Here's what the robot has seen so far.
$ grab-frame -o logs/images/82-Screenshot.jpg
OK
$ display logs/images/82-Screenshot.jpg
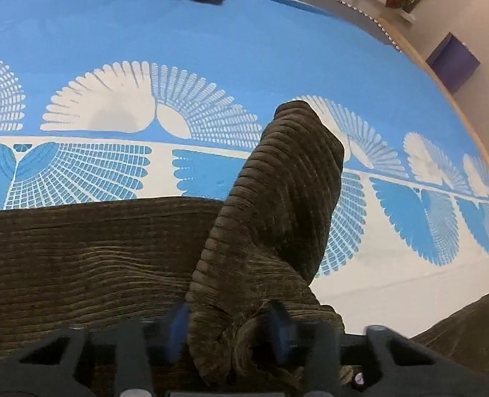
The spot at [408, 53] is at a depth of 103.0 cm.
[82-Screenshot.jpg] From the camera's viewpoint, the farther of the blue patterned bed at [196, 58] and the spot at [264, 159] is the blue patterned bed at [196, 58].
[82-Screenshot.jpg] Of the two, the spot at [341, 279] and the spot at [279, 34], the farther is the spot at [279, 34].
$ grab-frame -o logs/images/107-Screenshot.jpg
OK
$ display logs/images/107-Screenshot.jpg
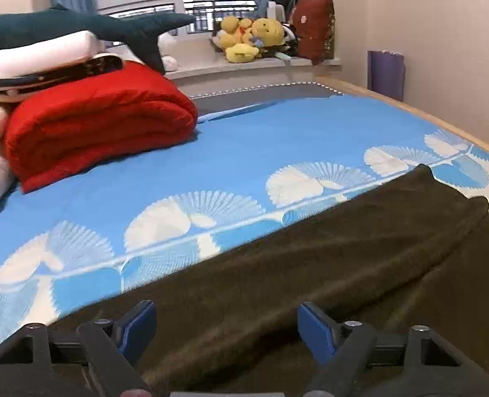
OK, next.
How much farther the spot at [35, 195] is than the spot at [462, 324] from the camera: 38.3 cm.
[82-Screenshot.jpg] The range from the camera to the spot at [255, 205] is 17.5 cm.
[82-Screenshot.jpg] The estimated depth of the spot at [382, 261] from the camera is 37.4 cm.
